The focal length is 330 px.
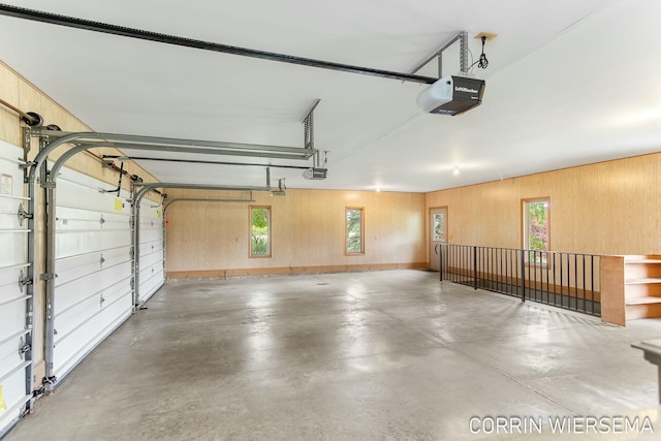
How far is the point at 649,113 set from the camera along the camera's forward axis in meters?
3.35

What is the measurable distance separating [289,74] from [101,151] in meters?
3.24

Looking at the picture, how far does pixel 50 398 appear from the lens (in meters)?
2.67

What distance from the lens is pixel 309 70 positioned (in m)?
2.44

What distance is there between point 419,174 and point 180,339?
562 cm

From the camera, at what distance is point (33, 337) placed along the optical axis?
2.52m

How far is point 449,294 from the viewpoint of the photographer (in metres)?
6.60

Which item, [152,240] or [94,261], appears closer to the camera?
[94,261]

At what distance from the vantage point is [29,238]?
2.53 metres

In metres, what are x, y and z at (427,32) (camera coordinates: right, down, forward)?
(0.58, -1.13, 1.97)

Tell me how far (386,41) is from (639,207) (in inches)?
229

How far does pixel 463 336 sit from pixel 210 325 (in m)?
3.38

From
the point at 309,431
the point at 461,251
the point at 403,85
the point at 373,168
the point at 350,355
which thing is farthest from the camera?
the point at 461,251

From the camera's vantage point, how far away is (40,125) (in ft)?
8.67

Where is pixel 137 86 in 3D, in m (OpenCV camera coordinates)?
(-1.57, -1.10, 2.67)

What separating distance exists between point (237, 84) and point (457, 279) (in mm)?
7853

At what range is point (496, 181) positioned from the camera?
27.2 ft

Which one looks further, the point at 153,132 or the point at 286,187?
the point at 286,187

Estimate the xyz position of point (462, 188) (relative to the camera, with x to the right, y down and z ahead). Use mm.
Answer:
(3815, -928, 9484)

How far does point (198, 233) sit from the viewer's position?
29.5ft

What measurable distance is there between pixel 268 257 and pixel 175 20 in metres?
8.12

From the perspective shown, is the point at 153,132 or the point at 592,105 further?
the point at 153,132

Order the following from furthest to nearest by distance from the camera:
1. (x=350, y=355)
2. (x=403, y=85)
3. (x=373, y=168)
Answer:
1. (x=373, y=168)
2. (x=350, y=355)
3. (x=403, y=85)
